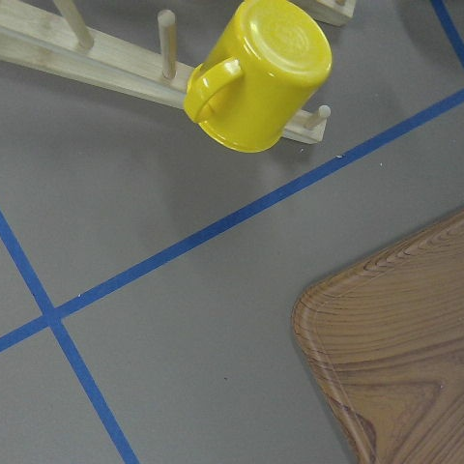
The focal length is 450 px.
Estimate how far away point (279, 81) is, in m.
0.25
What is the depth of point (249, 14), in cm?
25.5
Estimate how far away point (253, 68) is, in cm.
25.0
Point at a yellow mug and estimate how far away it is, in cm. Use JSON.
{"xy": [268, 63], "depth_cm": 24.8}
